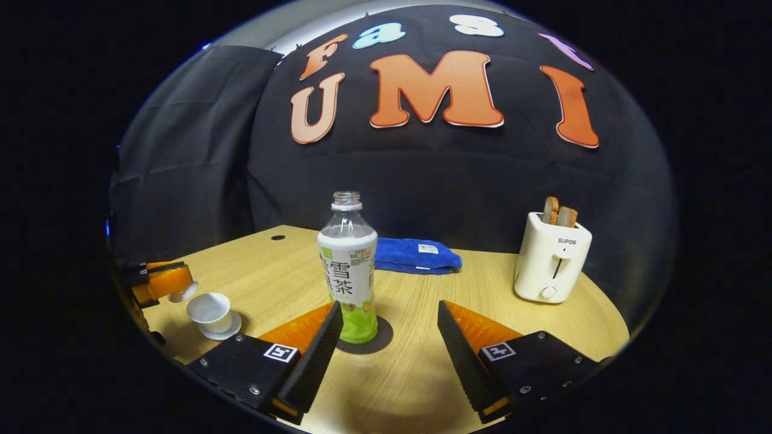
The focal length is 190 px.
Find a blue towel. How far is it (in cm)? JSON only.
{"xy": [419, 257], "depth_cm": 41.9}
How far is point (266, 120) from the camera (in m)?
0.658
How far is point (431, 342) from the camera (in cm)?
20.3
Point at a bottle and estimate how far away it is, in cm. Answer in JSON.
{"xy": [347, 237], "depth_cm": 16.0}
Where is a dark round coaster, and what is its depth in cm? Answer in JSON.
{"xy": [357, 348], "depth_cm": 18.9}
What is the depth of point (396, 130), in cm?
44.4
